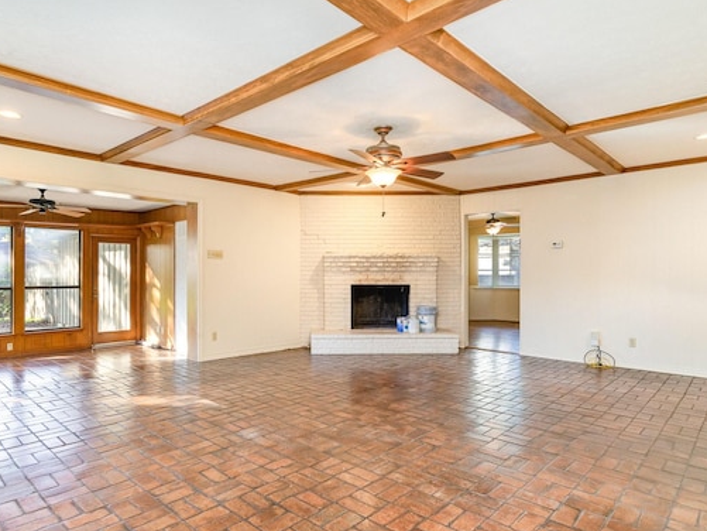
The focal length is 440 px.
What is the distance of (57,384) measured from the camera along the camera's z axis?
4780 mm

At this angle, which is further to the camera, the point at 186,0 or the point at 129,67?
the point at 129,67

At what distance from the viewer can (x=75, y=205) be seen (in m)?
7.16

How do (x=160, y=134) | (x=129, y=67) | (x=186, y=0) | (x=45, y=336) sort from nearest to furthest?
(x=186, y=0), (x=129, y=67), (x=160, y=134), (x=45, y=336)

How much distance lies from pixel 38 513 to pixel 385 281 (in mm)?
5699

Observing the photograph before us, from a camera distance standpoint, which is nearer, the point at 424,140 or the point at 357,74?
the point at 357,74

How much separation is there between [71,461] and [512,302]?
396 inches

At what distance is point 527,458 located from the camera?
3.10m

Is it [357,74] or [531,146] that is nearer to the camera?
[357,74]

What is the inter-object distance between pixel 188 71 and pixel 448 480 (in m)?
3.12

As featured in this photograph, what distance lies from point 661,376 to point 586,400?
1.82 m

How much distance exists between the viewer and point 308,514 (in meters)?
2.31

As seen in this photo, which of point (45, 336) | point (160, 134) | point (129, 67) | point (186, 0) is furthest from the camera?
point (45, 336)

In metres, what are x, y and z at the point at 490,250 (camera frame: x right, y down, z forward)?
(3.41, -0.36, 11.43)

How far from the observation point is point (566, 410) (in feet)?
13.8

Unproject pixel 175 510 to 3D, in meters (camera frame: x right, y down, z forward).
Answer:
(-0.97, 1.33, 2.30)

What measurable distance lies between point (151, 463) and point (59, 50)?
2.68 meters

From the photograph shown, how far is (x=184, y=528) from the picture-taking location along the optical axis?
2140 mm

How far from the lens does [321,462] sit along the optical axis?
9.63ft

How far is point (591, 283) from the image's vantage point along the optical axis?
6.39m

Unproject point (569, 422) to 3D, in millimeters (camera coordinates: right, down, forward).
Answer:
(1805, 1330, 3842)

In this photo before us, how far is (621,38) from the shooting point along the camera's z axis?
2646mm

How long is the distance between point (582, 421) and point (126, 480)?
3574 mm
